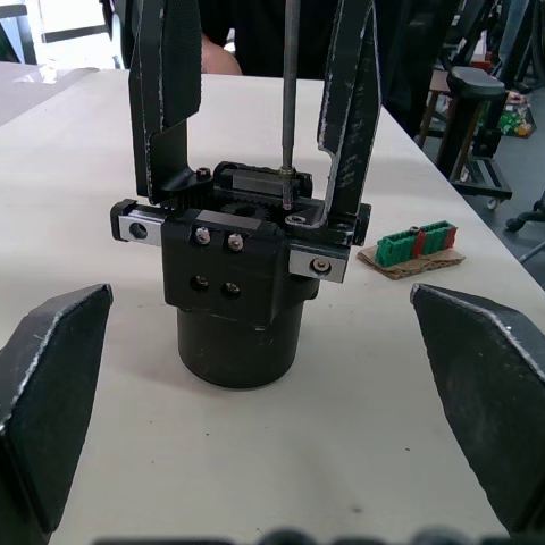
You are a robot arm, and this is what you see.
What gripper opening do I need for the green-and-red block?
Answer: Around 0.016 m
